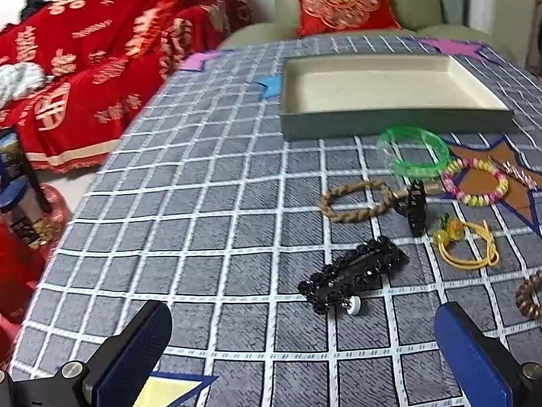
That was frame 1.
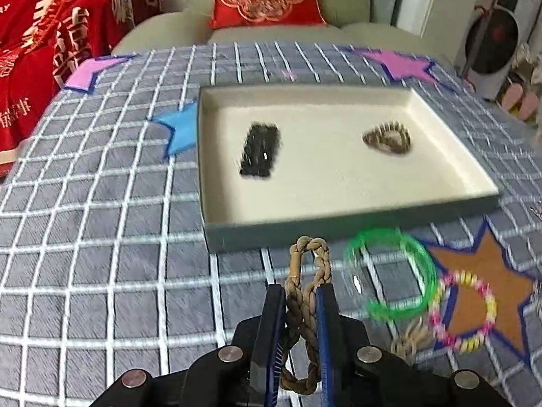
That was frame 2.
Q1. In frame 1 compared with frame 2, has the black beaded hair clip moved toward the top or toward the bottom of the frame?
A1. toward the bottom

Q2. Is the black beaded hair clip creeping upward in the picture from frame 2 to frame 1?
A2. no

